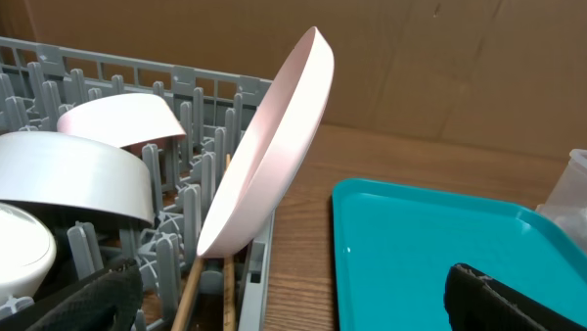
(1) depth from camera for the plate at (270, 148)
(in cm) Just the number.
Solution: 15.4
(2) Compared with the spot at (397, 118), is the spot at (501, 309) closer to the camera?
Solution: Yep
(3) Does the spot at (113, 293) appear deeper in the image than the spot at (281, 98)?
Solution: Nope
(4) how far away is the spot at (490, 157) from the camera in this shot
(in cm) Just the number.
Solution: 61.0
